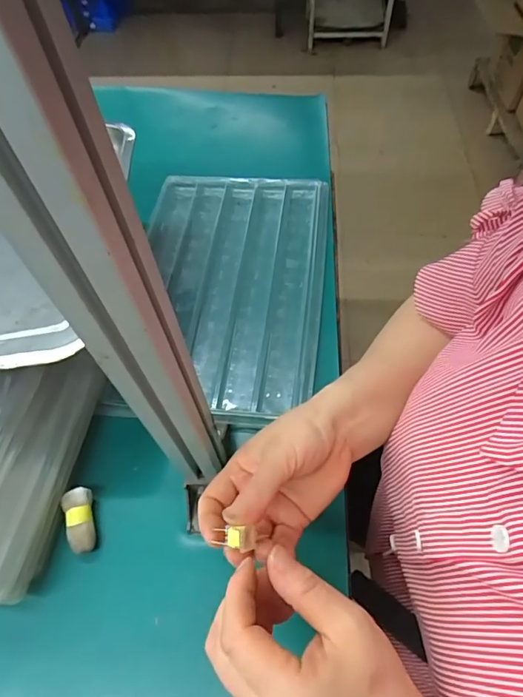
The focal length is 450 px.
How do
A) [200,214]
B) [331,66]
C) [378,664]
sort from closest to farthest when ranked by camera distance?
[378,664], [200,214], [331,66]

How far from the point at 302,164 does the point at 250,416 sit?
1.639 ft

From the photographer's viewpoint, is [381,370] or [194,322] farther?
[194,322]

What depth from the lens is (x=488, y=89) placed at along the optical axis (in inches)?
76.49

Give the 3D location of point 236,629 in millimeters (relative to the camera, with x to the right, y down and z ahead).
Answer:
(-12, 132, 210)

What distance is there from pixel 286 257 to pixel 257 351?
0.399 ft

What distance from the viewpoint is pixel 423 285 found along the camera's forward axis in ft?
1.209

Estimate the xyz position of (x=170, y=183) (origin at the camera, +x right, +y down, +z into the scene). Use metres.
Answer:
(-0.117, -0.213, 0.578)

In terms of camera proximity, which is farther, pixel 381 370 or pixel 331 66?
pixel 331 66

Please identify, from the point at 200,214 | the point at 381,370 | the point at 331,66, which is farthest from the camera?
the point at 331,66

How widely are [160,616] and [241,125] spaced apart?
636 mm

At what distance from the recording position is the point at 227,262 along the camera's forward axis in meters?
0.509

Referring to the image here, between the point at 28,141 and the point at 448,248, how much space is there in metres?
1.509

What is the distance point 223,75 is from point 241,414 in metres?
2.162

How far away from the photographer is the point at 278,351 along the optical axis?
449 millimetres

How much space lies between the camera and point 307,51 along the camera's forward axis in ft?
7.066

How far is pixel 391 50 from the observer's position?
2.176m

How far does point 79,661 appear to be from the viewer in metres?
0.334

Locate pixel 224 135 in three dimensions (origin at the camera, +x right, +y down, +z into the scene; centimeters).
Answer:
(-5.6, -32.3, 67.6)

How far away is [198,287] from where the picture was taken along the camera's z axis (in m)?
0.493

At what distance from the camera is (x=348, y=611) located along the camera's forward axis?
223mm

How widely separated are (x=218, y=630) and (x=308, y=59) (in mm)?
2441

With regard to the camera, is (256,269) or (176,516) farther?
(256,269)
